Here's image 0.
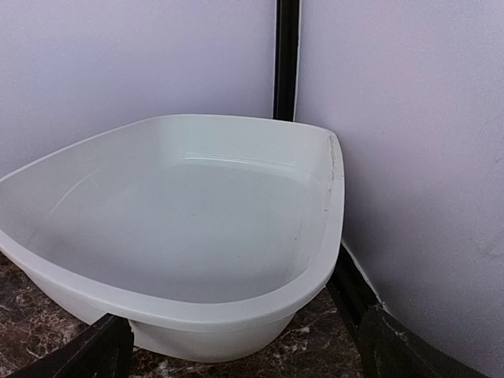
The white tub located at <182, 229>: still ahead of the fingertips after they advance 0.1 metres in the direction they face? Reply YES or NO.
YES.

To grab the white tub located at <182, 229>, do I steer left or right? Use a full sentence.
To grasp the white tub located at <182, 229>, the jaws have to slide left.

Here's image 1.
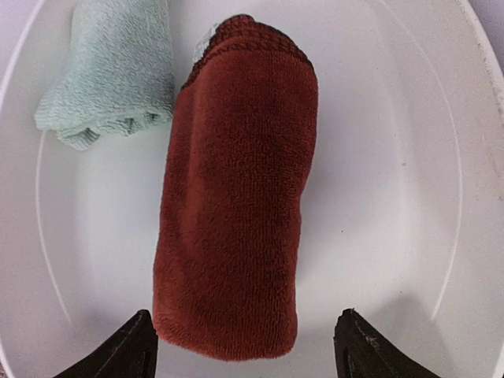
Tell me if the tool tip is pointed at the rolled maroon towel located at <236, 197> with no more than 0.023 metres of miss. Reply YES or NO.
NO.

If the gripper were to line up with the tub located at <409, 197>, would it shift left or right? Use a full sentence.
In the photo, the tub located at <409, 197> is found to the right of the gripper.

